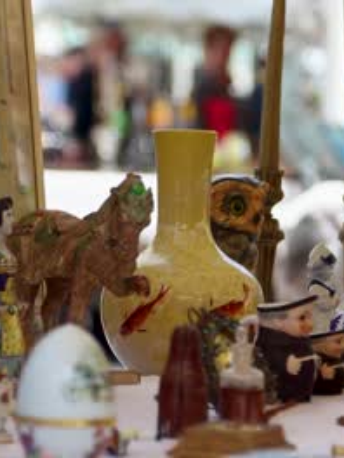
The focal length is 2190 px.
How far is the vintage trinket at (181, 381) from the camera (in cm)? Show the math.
Opposite edges: (181, 325), (178, 435)
Actual size ≈ 9.9 cm
Size in pixels = √((181 − 178)² + (435 − 325)²) = 110 px
Distance from the camera = focal length × actual size ÷ size in pixels = 2190 × 9.9 ÷ 110 = 197.1 cm
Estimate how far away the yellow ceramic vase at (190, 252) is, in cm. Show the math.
Opposite edges: (157, 129), (157, 375)
Actual size ≈ 26.7 cm
Size in pixels = 375 − 129 = 246 px
Distance from the camera = focal length × actual size ÷ size in pixels = 2190 × 26.7 ÷ 246 = 237.7 cm
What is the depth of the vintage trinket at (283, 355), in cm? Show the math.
Opposite edges: (286, 301), (286, 403)
Actual size ≈ 10.2 cm
Size in pixels = 403 − 301 = 102 px
Distance from the camera = focal length × actual size ÷ size in pixels = 2190 × 10.2 ÷ 102 = 219.0 cm
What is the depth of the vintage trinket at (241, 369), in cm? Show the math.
Opposite edges: (245, 316), (245, 423)
Actual size ≈ 9.4 cm
Size in pixels = 423 − 316 = 107 px
Distance from the camera = focal length × actual size ÷ size in pixels = 2190 × 9.4 ÷ 107 = 192.4 cm
